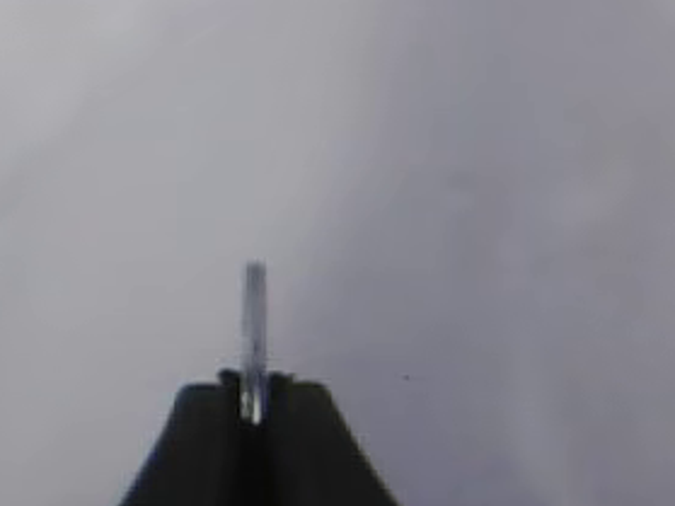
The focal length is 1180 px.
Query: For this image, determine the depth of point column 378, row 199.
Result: 0.318 m
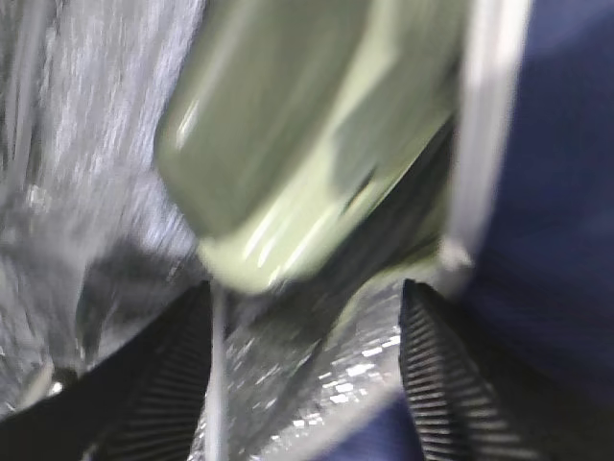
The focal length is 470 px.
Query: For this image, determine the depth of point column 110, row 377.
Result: 0.077 m
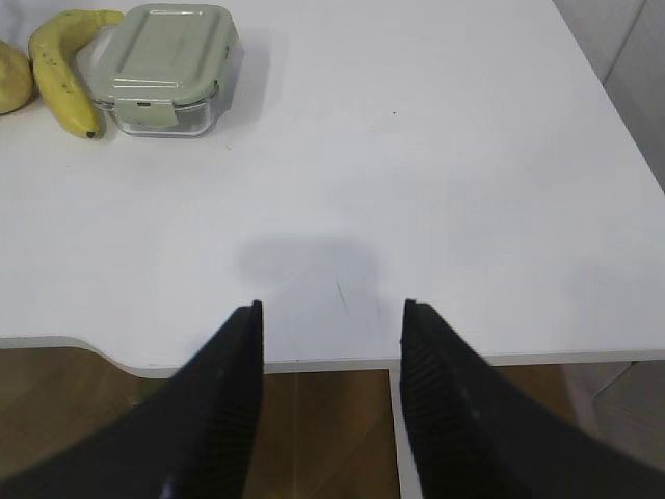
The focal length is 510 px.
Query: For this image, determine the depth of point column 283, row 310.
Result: 0.348 m
